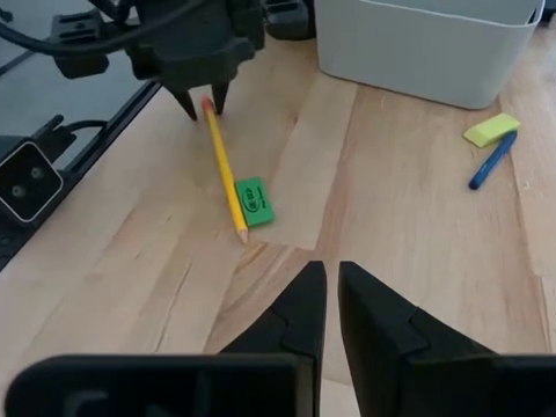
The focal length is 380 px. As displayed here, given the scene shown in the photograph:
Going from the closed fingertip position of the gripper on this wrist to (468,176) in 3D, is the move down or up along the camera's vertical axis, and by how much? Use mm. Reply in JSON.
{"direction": "up", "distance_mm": 45}

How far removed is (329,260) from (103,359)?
0.706ft

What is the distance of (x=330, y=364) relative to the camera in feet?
0.654

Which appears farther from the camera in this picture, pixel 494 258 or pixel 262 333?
pixel 494 258

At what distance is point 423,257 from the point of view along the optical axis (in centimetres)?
23.9

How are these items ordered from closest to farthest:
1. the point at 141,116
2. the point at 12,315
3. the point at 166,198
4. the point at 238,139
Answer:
the point at 12,315, the point at 166,198, the point at 238,139, the point at 141,116

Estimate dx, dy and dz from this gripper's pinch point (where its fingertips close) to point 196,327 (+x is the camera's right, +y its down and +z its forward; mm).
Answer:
(-65, 49, 112)

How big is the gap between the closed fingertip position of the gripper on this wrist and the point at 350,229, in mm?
154

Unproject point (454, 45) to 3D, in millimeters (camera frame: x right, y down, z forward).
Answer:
(149, -137, 306)

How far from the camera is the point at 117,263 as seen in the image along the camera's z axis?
0.830ft

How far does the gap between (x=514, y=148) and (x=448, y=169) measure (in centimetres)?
6.7

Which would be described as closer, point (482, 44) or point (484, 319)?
point (484, 319)

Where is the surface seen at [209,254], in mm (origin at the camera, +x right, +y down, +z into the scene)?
(-45, 31, 253)

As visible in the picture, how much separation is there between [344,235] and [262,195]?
0.219 ft

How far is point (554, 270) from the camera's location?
0.226m

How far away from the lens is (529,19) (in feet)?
1.060

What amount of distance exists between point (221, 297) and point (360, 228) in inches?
4.10

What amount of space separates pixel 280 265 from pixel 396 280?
2.91 inches

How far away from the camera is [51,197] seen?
27.9 centimetres

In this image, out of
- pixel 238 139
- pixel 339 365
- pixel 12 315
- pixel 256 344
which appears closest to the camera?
pixel 256 344

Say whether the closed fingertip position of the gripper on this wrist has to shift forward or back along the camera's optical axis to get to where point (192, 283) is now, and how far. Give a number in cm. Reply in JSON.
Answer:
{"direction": "forward", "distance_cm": 13.1}

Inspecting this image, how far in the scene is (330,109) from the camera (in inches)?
13.95

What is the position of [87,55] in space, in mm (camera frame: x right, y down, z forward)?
(-119, -96, 242)

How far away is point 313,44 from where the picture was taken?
17.38 inches

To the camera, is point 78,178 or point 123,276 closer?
point 123,276

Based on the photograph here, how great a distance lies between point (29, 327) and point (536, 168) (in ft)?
1.226

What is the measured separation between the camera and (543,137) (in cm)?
31.1
